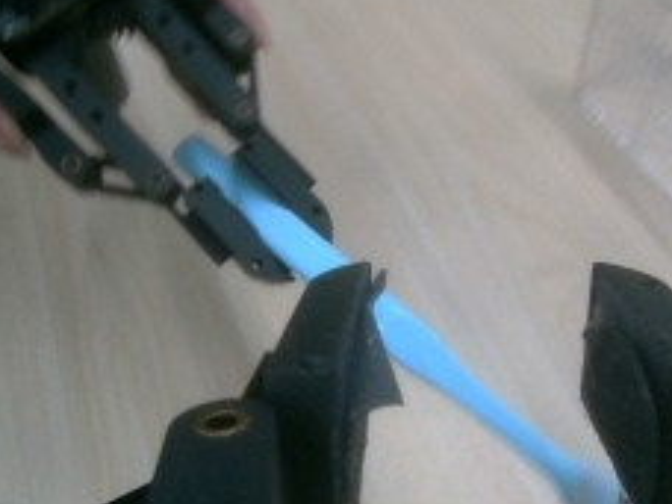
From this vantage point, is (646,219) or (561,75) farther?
(561,75)

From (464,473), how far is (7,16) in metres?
0.21

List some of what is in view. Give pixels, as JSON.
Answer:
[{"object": "toothbrush", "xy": [449, 366]}]

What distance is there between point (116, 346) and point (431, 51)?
0.23m

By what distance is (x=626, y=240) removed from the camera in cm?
28.9

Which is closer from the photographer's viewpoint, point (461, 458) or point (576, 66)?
point (461, 458)

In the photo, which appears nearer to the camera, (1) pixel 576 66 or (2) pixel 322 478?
(2) pixel 322 478

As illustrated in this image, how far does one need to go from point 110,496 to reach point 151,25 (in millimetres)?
167

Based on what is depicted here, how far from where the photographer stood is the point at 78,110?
18.4cm

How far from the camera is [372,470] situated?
24.3 cm

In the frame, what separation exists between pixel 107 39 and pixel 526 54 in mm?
239

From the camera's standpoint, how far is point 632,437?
7.6 centimetres

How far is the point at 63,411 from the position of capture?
0.26 meters

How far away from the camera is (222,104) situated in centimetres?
19.2

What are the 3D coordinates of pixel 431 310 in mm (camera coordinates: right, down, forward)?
(42, 26, 276)

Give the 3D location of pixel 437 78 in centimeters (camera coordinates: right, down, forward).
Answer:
(5.6, -9.5, 34.9)

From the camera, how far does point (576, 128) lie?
0.33 metres

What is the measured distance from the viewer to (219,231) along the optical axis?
0.615ft
